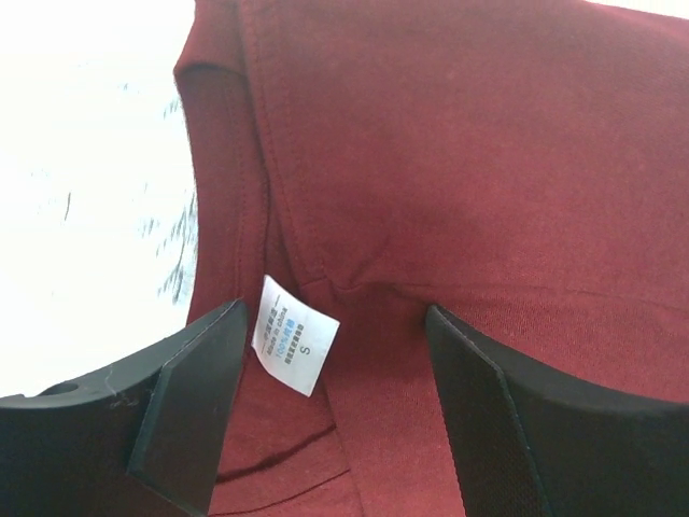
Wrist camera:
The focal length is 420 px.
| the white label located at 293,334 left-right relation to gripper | left |
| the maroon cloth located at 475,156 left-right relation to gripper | right |
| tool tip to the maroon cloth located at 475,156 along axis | 3 centimeters |
